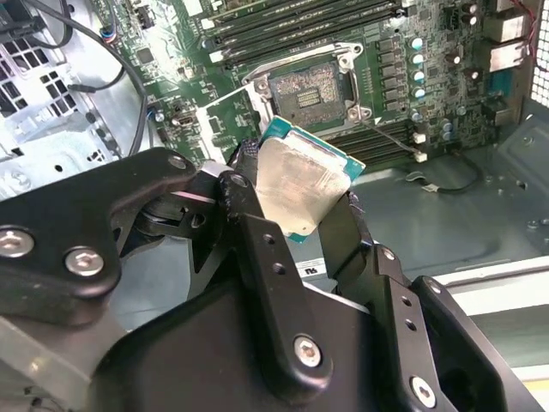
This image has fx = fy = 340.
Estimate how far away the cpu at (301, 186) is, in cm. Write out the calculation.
True size ≈ 4.0 cm
Endpoints: (257, 160), (334, 205)
Size in pixels = √((334 − 257)² + (205 − 160)²) = 89 px
Depth = focal length × true size ÷ size in pixels = 340 × 4.0 ÷ 89 = 15.3 cm
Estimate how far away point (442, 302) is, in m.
0.104
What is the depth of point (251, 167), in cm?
13.0
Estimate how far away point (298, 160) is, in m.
0.140
